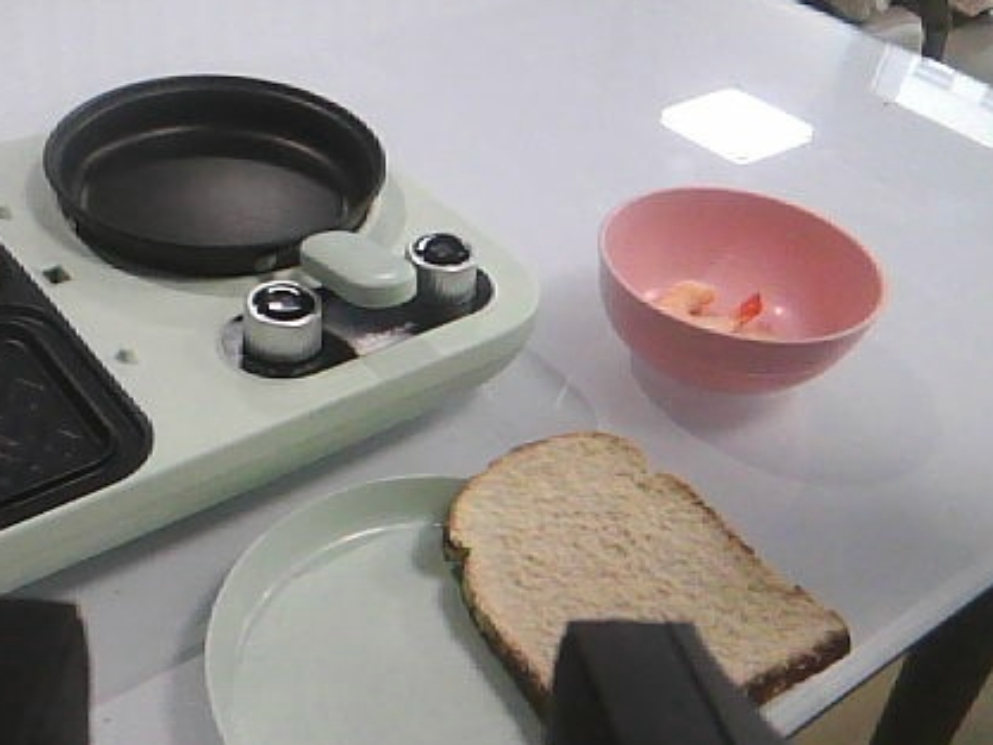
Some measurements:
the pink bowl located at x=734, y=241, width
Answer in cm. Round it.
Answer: 13 centimetres.
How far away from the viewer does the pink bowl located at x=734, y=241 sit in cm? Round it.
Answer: 62 centimetres.
